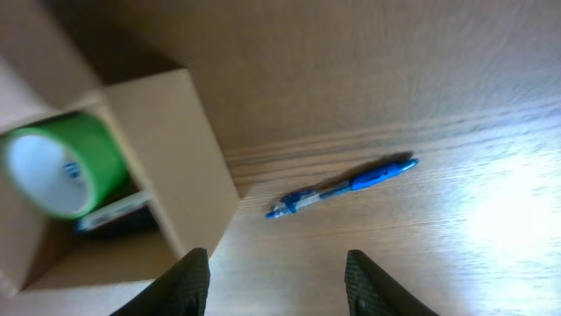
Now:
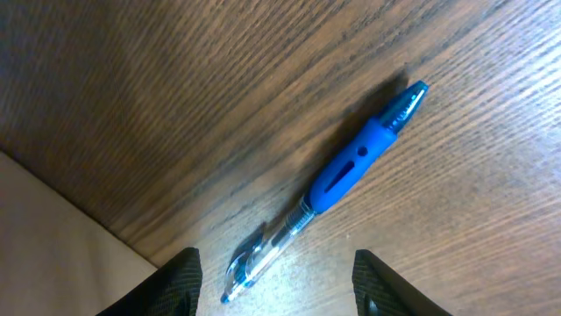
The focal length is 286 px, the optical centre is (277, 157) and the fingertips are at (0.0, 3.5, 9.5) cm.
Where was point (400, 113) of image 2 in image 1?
[405, 166]
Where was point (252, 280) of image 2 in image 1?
[296, 210]
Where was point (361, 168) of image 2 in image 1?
[381, 179]
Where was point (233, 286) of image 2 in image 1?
[283, 210]
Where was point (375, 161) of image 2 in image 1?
[387, 178]
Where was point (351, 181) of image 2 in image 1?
[374, 182]
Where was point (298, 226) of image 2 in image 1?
[339, 192]
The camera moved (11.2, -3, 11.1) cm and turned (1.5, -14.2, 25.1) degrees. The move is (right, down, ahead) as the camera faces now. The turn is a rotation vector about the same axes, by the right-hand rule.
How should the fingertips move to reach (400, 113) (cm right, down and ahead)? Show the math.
Same point in image 1: (405, 166)
Lens distortion: small
Without the rotation = (405, 166) rotated by (-1.5, 14.2, -25.1) degrees = (492, 94)
Disparity in x = 492 − 400 = 92 px
Pixels from centre = 492 − 277 = 215 px
Depth = (focal length × move right − pixels from centre × move ahead) ÷ disparity = (286 × 11.2 − 215 × 11.1) ÷ 92 = (3203.2 − 2386.5) ÷ 92 = 816.7 ÷ 92 = 8.9 cm
Right of the camera = (x − centre x) × depth ÷ focal length = (400 − 277) × 8.9 ÷ 286 = 3.8 cm
Down from the camera = (y − centre y) × depth ÷ focal length = (113 − 157) × 8.9 ÷ 286 = -1.4 cm
Offset = (right, down, depth) − fingertips = (3.8, -1.4, 8.9) − (0.0, 3.5, 9.5) = (3.8, -4.9, -0.6) cm
Between the fingers? no
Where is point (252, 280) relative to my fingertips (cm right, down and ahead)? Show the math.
Same point in image 1: (296, 210)
Lens distortion: small
Without the rotation = (296, 210) rotated by (-1.5, 14.2, -25.1) degrees = (392, 191)
Disparity in x = 392 − 252 = 140 px
Pixels from centre = 392 − 277 = 115 px
Depth = (focal length × move right − pixels from centre × move ahead) ÷ disparity = (286 × 11.2 − 115 × 11.1) ÷ 140 = (3203.2 − 1276.5) ÷ 140 = 1926.7 ÷ 140 = 13.8 cm
Right of the camera = (x − centre x) × depth ÷ focal length = (252 − 277) × 13.8 ÷ 286 = -1.2 cm
Down from the camera = (y − centre y) × depth ÷ focal length = (280 − 157) × 13.8 ÷ 286 = 5.9 cm
Offset = (right, down, depth) − fingertips = (-1.2, 5.9, 13.8) − (0.0, 3.5, 9.5) = (-1.2, 2.4, 4.3) cm
Between the fingers? no
